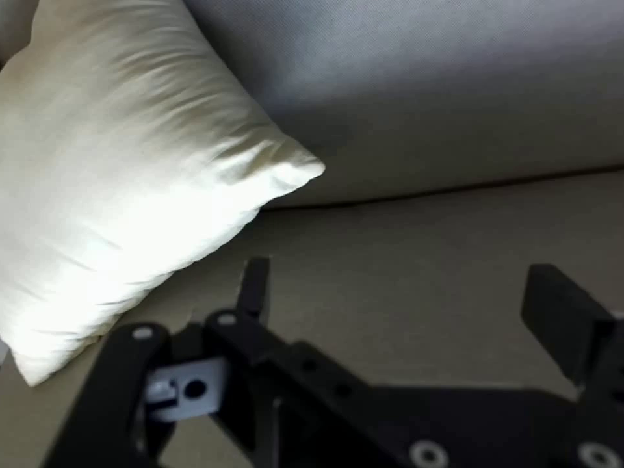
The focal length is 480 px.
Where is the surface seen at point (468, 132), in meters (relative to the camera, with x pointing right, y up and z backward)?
(0.140, 0.091, -0.432)

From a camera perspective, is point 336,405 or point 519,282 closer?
point 336,405

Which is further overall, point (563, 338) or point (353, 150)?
point (353, 150)

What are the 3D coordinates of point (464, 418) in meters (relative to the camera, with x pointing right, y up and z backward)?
(0.028, -0.034, -0.088)

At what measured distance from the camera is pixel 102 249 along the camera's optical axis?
36.3cm

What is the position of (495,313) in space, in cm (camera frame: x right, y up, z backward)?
(12.8, -5.6, -33.7)

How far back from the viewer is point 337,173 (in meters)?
0.499

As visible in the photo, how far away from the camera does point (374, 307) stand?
15.08 inches

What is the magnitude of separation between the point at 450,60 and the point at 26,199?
357mm

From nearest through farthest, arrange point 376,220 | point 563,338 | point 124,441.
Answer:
point 124,441
point 563,338
point 376,220

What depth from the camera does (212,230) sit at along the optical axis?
0.356 meters

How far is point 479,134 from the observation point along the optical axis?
431 millimetres

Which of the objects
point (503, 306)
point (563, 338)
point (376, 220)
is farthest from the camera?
point (376, 220)

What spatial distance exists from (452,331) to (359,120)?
21.5 cm

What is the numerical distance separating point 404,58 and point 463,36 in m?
0.048

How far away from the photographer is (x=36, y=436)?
0.460 metres

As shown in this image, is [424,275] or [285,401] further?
[424,275]

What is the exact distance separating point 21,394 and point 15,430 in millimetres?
37

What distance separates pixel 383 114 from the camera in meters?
0.440

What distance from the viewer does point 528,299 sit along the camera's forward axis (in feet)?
0.527

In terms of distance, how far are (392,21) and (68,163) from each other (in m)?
0.272

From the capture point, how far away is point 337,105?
1.458ft

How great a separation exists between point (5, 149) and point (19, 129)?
25mm
